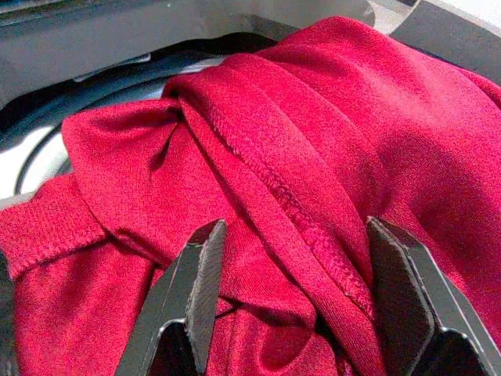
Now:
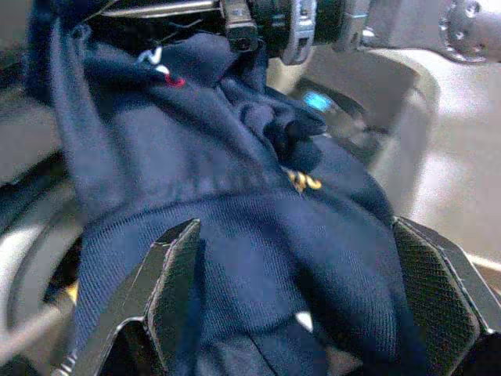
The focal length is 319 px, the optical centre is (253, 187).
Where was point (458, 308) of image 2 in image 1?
on the gripper
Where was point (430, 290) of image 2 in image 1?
on the gripper
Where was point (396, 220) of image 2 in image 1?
on the gripper
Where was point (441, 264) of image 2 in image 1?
on the gripper
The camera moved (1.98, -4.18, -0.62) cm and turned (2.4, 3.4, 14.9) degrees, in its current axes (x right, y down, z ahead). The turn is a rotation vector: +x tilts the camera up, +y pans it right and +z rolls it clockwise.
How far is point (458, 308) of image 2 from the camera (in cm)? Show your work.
In image 1: it moves with the camera, so can't triangulate
Estimated depth ≈ 7.1 cm
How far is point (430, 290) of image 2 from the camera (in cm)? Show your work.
In image 1: it moves with the camera, so can't triangulate
Estimated depth ≈ 8.2 cm
